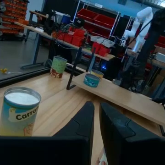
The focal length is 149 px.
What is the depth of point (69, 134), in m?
0.060
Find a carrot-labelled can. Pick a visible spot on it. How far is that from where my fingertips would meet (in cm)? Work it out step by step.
Where the fingertips would meet: at (99, 109), depth ≈ 11.0 cm
Carrot-labelled can: at (20, 112), depth ≈ 26.1 cm
Forward = object depth - fingertip depth = 26.1 - 11.0 = 15.1 cm
Right of the fingertips ≈ -12.4 cm
Down from the fingertips ≈ 3.1 cm
Total distance = √(forward² + right² + down²) = √(15.1² + (-12.4)² + 3.1²) = 19.8 cm
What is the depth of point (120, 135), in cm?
6.4
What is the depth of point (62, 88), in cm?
60.8
